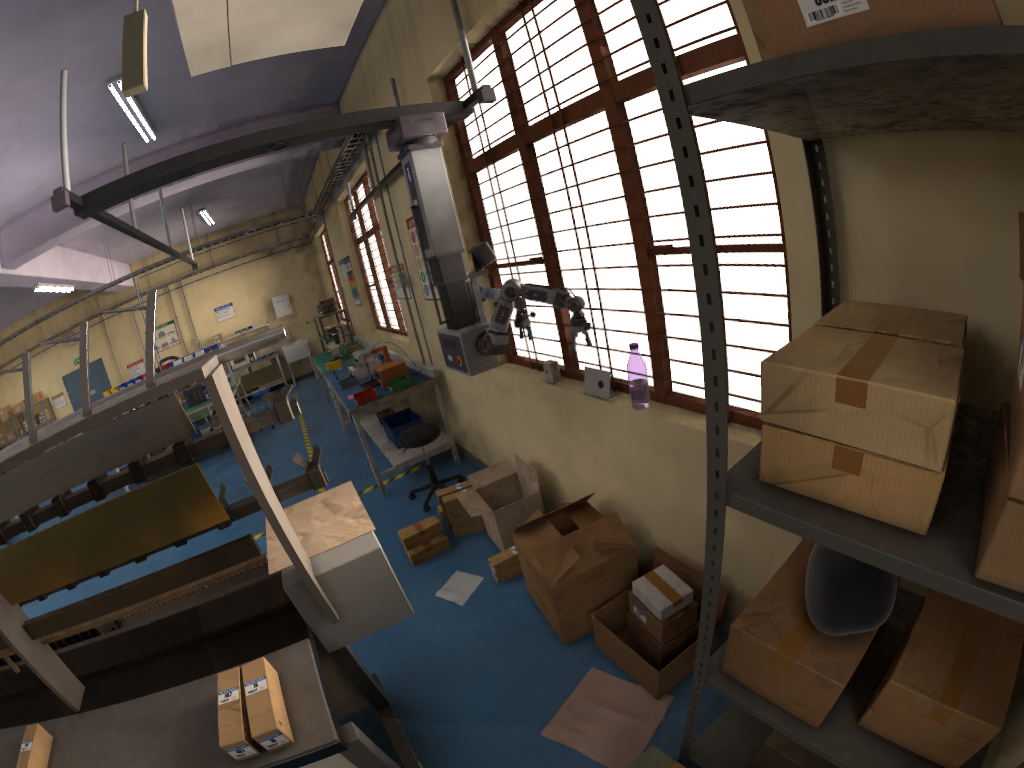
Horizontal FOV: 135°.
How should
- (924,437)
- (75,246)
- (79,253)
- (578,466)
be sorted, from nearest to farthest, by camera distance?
(924,437) < (578,466) < (75,246) < (79,253)

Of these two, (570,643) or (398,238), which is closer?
(570,643)

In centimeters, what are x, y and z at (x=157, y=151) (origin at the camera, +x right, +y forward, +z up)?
(-345.9, 281.2, 226.9)

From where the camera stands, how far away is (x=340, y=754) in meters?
0.745

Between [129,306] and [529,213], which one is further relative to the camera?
[129,306]

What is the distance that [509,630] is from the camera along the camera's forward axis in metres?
1.917

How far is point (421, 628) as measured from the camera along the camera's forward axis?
6.618ft

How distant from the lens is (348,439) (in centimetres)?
483.7

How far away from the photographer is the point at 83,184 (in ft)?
7.989

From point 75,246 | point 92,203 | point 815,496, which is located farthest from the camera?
point 75,246

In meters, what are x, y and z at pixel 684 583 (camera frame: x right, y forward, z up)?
(0.670, 1.478, -0.775)

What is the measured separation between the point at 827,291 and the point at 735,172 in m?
0.495

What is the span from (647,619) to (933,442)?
1430 millimetres

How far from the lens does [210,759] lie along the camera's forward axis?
0.586 meters

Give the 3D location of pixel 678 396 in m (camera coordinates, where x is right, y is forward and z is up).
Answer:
(0.641, 1.594, -0.048)

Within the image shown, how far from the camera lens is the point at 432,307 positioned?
322.2cm

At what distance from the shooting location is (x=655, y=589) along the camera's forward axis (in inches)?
58.84

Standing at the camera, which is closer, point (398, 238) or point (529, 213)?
point (529, 213)

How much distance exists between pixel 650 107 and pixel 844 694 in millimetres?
1792

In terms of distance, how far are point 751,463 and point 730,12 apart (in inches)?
46.85

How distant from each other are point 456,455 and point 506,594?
170.5 centimetres

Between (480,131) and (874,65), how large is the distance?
2.228 m

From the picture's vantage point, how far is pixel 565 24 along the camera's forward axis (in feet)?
4.344
